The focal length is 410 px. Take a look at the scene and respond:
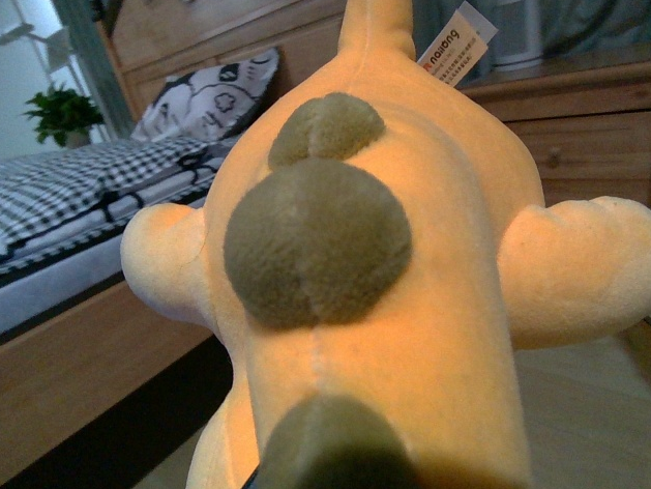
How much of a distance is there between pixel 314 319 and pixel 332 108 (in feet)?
0.125

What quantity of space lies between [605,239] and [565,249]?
0.013 metres

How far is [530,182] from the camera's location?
0.132m

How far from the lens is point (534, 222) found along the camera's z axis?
0.391 ft

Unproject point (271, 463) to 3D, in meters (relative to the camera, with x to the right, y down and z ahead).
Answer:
(-0.008, 0.032, 0.060)

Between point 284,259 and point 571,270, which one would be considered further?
point 571,270

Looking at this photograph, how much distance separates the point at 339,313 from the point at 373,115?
0.040 metres

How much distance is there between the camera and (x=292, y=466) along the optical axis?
5.6cm

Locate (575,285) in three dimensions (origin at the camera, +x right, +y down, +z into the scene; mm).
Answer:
(68, 11, 111)

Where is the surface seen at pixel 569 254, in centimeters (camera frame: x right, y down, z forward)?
(6.7, 0.3, 11.3)

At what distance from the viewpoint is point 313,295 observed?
0.061 metres

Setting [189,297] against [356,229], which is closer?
[356,229]

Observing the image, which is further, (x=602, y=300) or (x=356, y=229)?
(x=602, y=300)

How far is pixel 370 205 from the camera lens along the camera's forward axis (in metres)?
0.063

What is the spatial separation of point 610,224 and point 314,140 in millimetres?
97

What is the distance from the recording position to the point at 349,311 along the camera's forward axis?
6.3cm

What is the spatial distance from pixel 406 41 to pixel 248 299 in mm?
147

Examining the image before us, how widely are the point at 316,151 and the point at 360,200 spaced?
1.4cm

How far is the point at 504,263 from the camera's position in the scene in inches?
4.55

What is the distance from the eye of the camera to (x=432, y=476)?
5.6cm

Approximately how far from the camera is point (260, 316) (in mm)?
66
